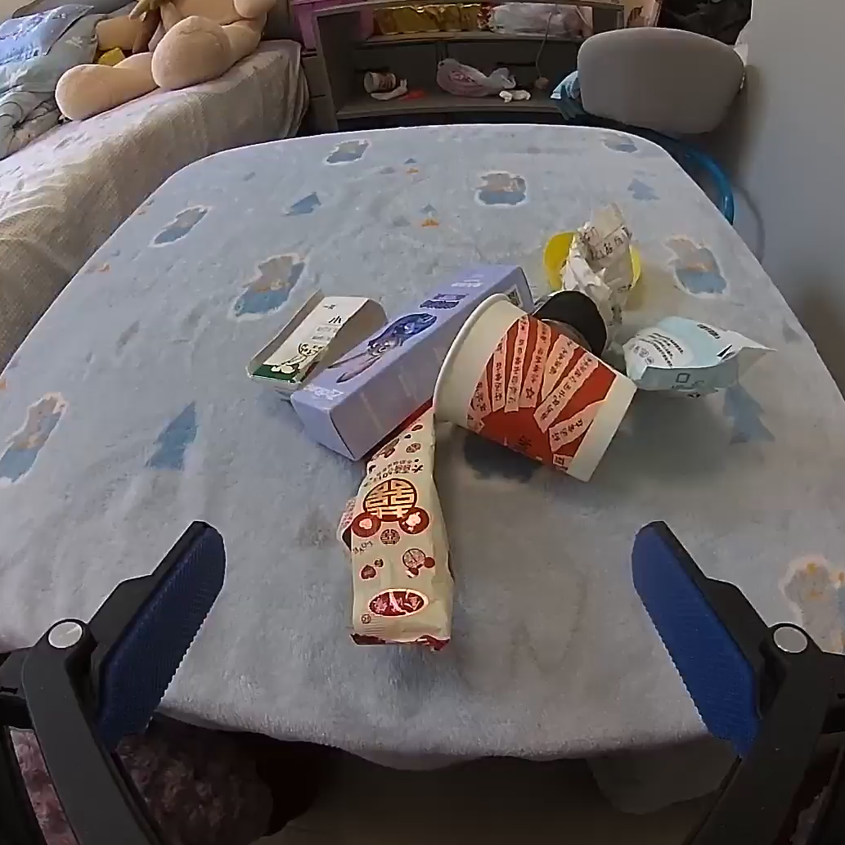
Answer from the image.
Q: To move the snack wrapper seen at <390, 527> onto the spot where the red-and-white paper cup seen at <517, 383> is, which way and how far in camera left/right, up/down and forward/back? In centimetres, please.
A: 5.2 cm right; 5.5 cm up; 2.8 cm forward
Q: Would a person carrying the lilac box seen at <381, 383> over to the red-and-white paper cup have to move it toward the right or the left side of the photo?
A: Right
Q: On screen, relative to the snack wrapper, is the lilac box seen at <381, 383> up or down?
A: Up
